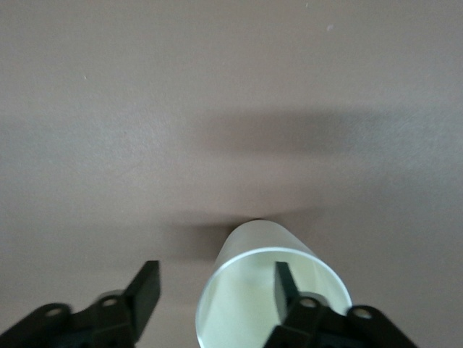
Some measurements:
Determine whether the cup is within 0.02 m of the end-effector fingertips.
No.
